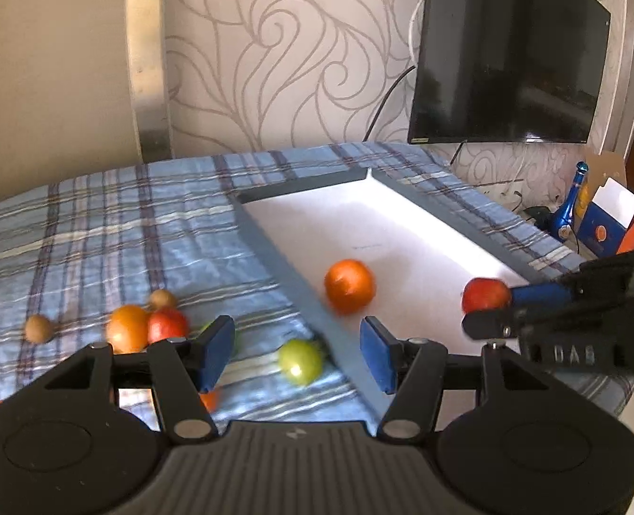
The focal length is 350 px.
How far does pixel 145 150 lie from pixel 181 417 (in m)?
0.528

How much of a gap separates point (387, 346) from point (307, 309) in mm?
143

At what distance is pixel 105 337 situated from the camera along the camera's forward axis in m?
0.232

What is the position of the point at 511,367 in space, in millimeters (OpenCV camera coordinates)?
(52, 30, 81)

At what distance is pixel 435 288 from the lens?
0.298m

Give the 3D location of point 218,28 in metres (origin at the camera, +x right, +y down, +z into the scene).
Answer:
(-0.158, -0.376, 0.476)

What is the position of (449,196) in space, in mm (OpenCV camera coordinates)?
(182, -82, 457)

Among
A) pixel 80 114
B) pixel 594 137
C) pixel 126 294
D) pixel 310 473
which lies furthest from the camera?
pixel 594 137

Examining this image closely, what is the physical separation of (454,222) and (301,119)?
1.381ft

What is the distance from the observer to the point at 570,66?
75.2cm

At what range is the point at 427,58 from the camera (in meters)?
0.569

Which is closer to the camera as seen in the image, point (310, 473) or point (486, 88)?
point (310, 473)

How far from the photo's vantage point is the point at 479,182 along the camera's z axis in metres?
0.965

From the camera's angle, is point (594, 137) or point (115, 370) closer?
point (115, 370)

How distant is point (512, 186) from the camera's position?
1.045 meters

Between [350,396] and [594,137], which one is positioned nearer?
[350,396]

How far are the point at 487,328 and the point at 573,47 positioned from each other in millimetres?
1080

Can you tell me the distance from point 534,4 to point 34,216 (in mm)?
1087

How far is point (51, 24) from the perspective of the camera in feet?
1.040

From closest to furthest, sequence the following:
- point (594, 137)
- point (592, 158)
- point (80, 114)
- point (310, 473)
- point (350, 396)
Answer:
point (310, 473), point (350, 396), point (80, 114), point (592, 158), point (594, 137)

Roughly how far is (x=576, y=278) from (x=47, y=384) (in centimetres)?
25.7

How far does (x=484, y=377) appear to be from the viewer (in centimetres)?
7.8

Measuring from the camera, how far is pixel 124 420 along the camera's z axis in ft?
0.190
